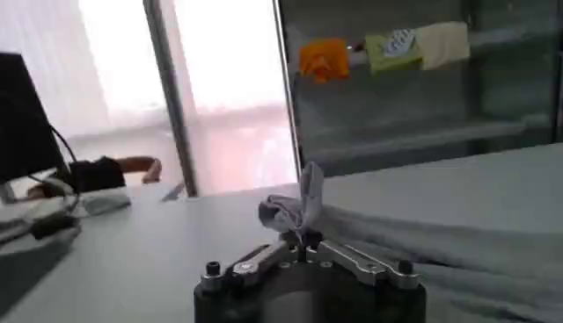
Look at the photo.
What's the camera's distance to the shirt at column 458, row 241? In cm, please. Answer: approximately 33 centimetres
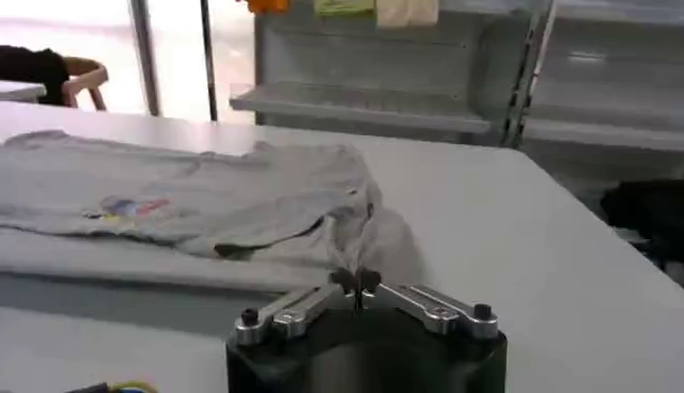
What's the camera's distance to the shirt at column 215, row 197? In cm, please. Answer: approximately 40 centimetres
